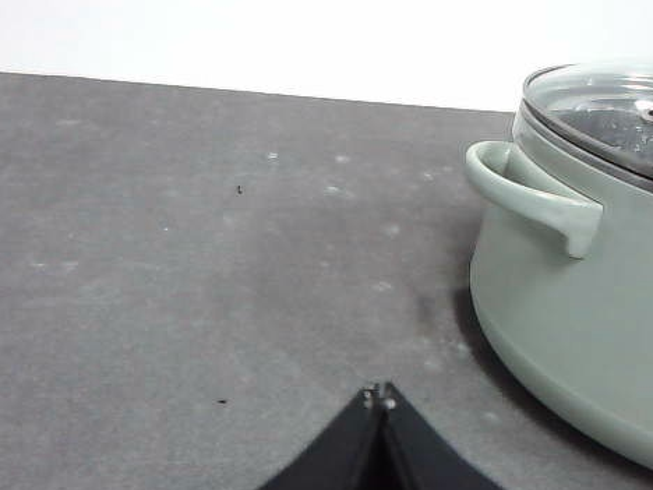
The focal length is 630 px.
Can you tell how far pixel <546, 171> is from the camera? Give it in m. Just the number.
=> 0.271
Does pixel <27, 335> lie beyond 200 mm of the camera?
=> Yes.
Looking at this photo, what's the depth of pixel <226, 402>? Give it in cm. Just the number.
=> 30.6
